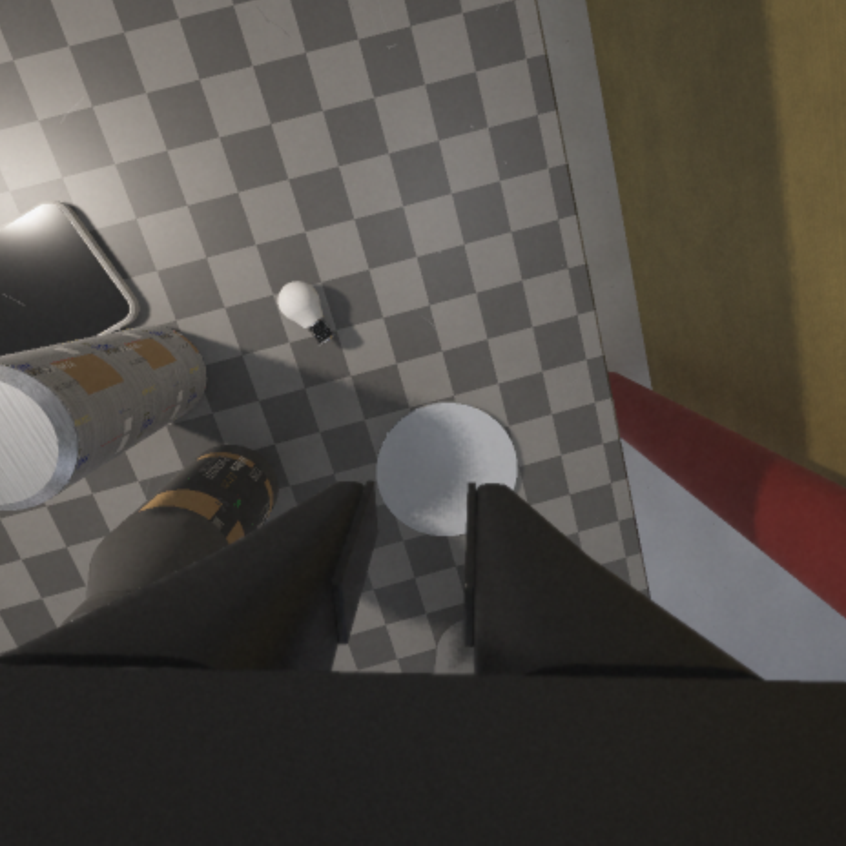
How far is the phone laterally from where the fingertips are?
The TCP must translate sideways to align with the phone, by 0.240m left.

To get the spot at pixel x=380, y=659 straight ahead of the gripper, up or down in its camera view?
In image space, the end effector points at the spot at pixel x=380, y=659 after moving down.

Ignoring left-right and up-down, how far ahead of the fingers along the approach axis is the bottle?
Depth-wise, along the approach, the bottle lies in front of the fingers by 0.102m.

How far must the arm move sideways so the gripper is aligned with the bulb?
Measured left/right from the fingertips, the bulb sits 0.081m left.

